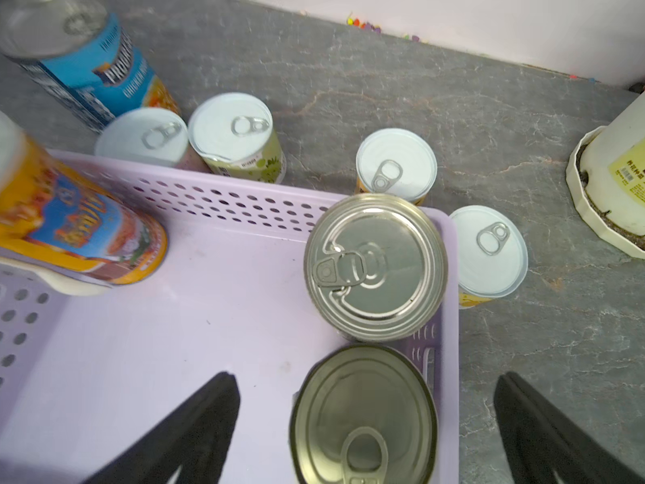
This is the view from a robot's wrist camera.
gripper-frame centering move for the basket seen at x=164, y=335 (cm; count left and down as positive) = (17.6, 9.1)
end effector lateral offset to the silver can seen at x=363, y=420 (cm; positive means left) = 0.1
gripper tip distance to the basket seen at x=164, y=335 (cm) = 22.8
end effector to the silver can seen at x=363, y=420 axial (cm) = 2.0
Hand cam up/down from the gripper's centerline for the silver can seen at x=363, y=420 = down
